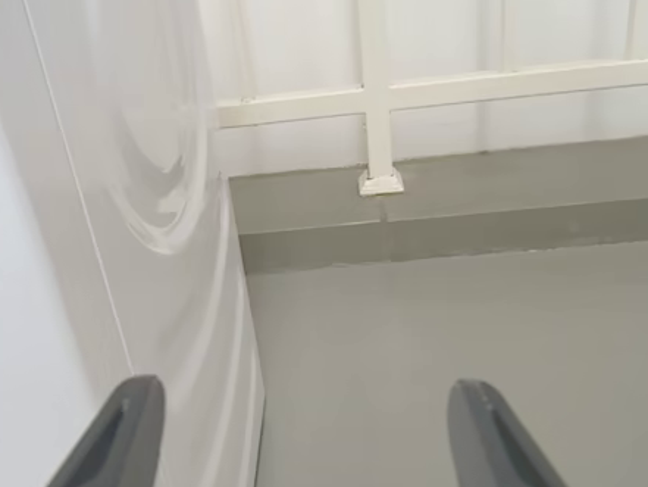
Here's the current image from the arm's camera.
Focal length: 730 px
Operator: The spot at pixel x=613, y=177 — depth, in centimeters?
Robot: 119.6 cm
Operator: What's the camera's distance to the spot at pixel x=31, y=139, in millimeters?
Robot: 292 mm
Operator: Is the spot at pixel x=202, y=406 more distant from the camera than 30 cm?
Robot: yep
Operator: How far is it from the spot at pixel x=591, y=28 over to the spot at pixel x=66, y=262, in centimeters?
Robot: 107.5 cm
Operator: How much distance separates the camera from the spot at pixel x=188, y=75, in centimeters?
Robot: 60.8 cm
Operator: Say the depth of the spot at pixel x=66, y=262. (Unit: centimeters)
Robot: 31.1 cm
